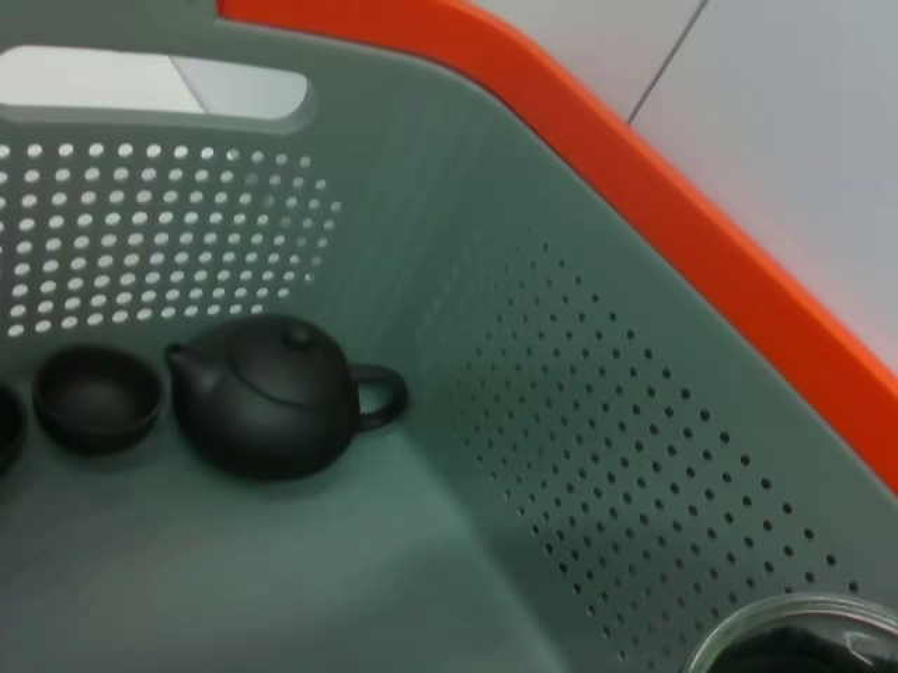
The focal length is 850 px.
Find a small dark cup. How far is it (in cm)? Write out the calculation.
Location: (97, 397)
Edge pixels: (98, 345), (98, 454)
Apparent span = 454 − 345 = 109 px
Physical span ≈ 4.6 cm
Distance = focal length × physical span ÷ apparent span = 850 × 4.6 ÷ 109 = 35.9 cm
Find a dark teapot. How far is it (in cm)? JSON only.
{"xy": [275, 401], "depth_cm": 34.0}
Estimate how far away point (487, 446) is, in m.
0.379
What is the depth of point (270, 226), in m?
0.358
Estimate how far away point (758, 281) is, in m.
0.278
